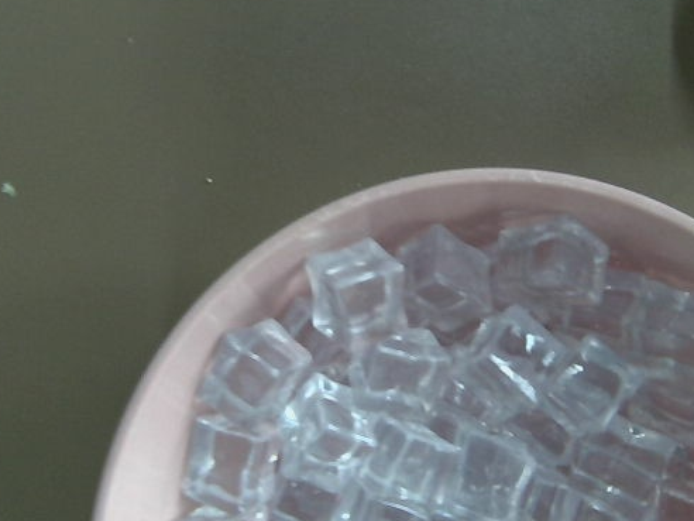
Q: Which has the larger distance to the camera, the spot at (464, 195) or the spot at (37, 188)?
A: The spot at (37, 188)
Q: What is the distance between the camera and the spot at (271, 72)?
A: 0.270 m
Q: At what distance from the camera does the spot at (385, 60) appear?
A: 0.266 m
Q: What distance separates the spot at (289, 28) from the spot at (37, 188)?
A: 0.124 m
